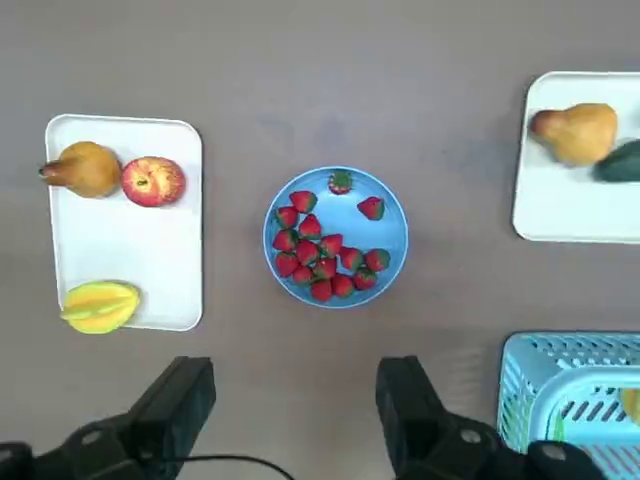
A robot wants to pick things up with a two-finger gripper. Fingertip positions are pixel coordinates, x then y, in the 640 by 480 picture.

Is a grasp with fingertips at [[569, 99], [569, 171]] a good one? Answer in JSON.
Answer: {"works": true}

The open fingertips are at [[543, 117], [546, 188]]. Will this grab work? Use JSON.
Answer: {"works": false, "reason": "finger_hits_object"}

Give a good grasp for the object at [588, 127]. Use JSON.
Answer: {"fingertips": [[567, 99], [568, 172]]}

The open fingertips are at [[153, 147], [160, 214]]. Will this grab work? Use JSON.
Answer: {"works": true}

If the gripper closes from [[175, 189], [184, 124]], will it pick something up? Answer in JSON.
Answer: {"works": false, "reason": "finger_hits_object"}

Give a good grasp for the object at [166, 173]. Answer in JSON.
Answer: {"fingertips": [[150, 149], [161, 212]]}

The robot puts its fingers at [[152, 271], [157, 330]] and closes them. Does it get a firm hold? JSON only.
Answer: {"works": false, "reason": "misses"}

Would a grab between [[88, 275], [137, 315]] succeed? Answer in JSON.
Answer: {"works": true}

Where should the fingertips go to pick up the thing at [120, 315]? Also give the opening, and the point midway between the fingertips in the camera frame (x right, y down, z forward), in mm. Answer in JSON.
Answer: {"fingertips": [[101, 274], [110, 333]], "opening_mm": 90, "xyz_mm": [-315, 87, 558]}

